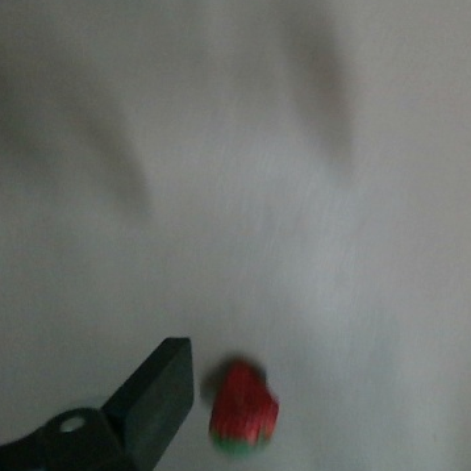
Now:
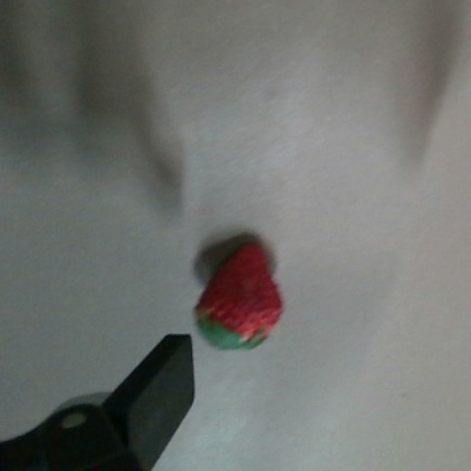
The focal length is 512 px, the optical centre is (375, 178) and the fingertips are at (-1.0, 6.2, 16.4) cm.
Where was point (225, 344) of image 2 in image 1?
[238, 451]
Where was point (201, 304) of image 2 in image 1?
[211, 426]
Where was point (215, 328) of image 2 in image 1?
[225, 441]
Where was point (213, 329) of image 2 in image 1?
[224, 443]
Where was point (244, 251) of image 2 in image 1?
[233, 372]
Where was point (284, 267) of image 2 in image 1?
[274, 370]
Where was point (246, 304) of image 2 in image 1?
[243, 414]
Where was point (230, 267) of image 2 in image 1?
[225, 389]
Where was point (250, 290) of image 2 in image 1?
[243, 401]
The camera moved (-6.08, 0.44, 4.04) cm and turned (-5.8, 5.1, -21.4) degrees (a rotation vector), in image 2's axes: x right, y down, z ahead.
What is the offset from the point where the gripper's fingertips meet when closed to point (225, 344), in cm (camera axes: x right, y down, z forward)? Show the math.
Same point in image 1: (238, 451)
Lens distortion: small
Without the rotation = (238, 451) rotated by (5.8, -5.1, 21.4) degrees = (114, 322)
Disparity in x = 114 - 225 = -111 px
Pixels from centre = 114 - 375 = -261 px
Depth = (focal length · move right - pixels from centre · move ahead) / disparity = (512 · (-6.08) - (-261) · 4.04) / (-111) = (-3112.96 - (-1054.44)) / (-111) = -2058.52 / (-111) = 18.5 cm
Right of the camera = (x - centre x) · depth / focal length = (225 - 375) · 18.5 / 512 = -5.4 cm
Down from the camera = (y - centre y) · depth / focal length = (344 - 178) · 18.5 / 512 = 6.0 cm
From the fingertips = (right, down, depth) - fingertips = (-5.4, 6.0, 18.5) - (-1.0, 6.2, 16.4) = (-4.4, -0.2, 2.1) cm
Between the fingers? no
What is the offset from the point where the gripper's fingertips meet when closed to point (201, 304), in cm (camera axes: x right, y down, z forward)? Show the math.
Same point in image 1: (211, 426)
Lens distortion: small
Without the rotation = (211, 426) rotated by (5.8, -5.1, 21.4) degrees = (96, 290)
Disparity in x = 96 - 201 = -105 px
Pixels from centre = 96 - 375 = -279 px
Depth = (focal length · move right - pixels from centre · move ahead) / disparity = (512 · (-6.08) - (-279) · 4.04) / (-105) = (-3112.96 - (-1127.16)) / (-105) = -1985.8 / (-105) = 18.9 cm
Right of the camera = (x - centre x) · depth / focal length = (201 - 375) · 18.9 / 512 = -6.4 cm
Down from the camera = (y - centre y) · depth / focal length = (304 - 178) · 18.9 / 512 = 4.7 cm
From the fingertips = (right, down, depth) - fingertips = (-6.4, 4.7, 18.9) - (-1.0, 6.2, 16.4) = (-5.4, -1.5, 2.5) cm
Between the fingers? no
